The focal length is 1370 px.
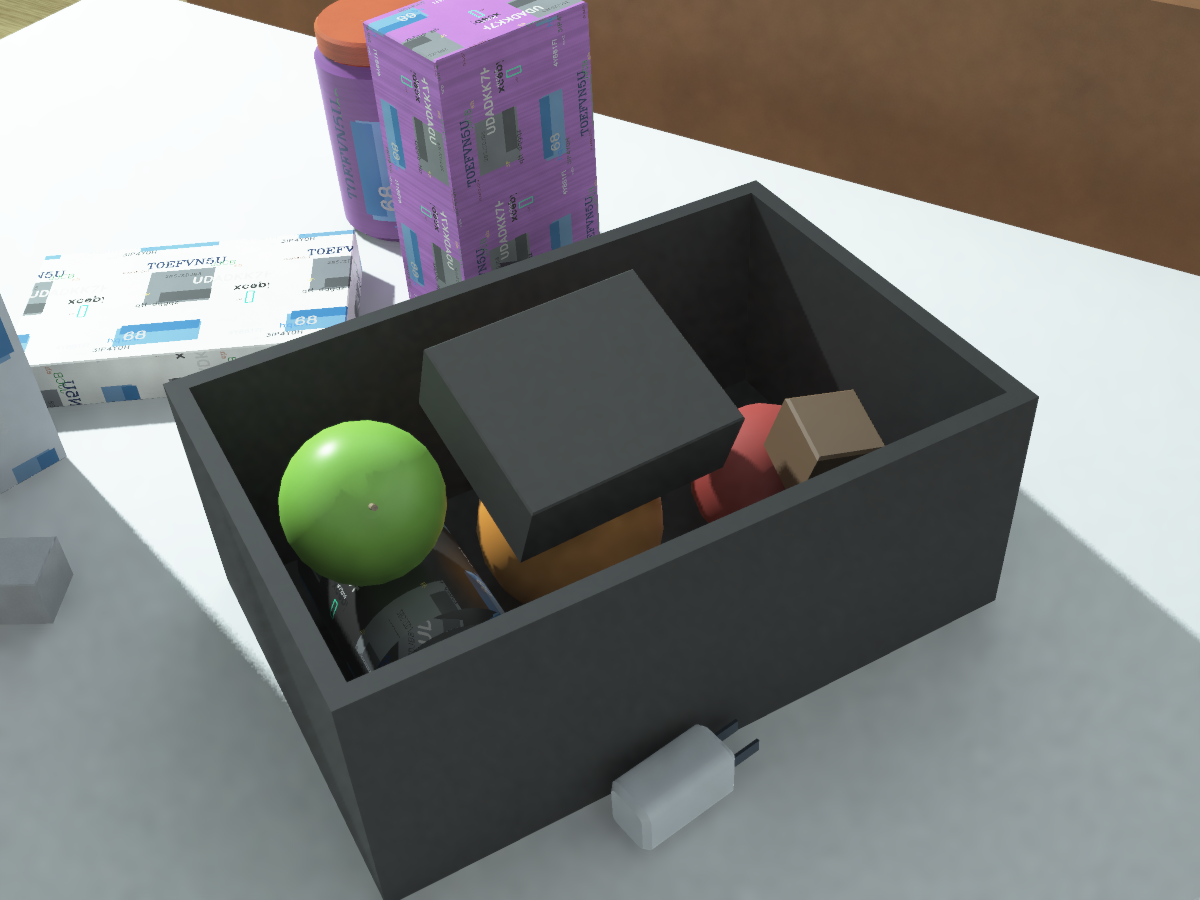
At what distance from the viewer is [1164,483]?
675mm

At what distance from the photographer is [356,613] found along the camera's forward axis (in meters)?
0.555

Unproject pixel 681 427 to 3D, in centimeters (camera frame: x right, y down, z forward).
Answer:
(3.3, -0.9, 54.8)

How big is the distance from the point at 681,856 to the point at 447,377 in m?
0.209

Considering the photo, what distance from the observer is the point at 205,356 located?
0.746 m

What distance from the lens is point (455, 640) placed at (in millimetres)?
462

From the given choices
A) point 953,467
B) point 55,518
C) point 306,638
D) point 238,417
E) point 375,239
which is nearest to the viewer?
point 306,638

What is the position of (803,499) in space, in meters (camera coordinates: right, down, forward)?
(0.075, 0.018, 0.506)

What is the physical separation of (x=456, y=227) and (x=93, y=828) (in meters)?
0.348

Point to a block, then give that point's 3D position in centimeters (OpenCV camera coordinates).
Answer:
(819, 435), at (9.2, -0.6, 57.1)

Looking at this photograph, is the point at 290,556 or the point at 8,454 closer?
the point at 290,556

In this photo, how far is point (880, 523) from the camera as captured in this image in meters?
0.539

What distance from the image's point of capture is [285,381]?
0.595 metres

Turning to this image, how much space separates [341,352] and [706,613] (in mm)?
205

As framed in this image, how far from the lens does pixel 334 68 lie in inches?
31.43

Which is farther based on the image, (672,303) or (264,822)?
(672,303)

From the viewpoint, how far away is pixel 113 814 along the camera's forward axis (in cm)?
55.9

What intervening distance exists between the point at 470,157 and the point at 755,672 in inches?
12.40

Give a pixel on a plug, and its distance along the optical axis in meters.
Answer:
(676, 784), 0.526 meters
